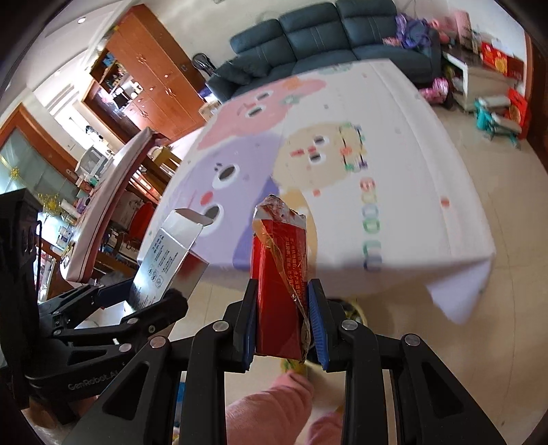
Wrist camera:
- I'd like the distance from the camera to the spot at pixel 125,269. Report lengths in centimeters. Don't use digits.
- one hundred thirteen centimetres
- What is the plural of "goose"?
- Geese
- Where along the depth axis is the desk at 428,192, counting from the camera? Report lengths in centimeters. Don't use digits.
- twenty-one centimetres
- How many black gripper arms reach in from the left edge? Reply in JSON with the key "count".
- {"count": 1}
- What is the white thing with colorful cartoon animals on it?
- A tablecloth
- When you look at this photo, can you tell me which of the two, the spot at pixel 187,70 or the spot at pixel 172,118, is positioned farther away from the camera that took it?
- the spot at pixel 172,118
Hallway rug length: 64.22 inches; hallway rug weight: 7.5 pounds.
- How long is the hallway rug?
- 64.22 inches
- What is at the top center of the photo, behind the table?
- It is a dark sofa.
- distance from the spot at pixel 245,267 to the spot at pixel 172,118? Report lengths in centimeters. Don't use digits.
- three hundred twenty-four centimetres
